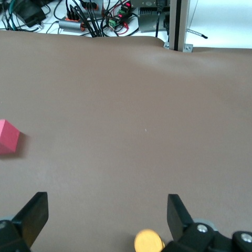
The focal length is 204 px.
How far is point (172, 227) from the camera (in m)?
0.134
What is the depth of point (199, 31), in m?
0.602
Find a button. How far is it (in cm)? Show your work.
Position in the image: (148, 242)
Edge pixels: (134, 240), (161, 240)
Apparent size = 161 - 134 = 27 px
Real size: about 3.8 cm
Depth = focal length * real size / apparent size = 204 * 3.8 / 27 = 28.7 cm
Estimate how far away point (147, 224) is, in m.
0.362
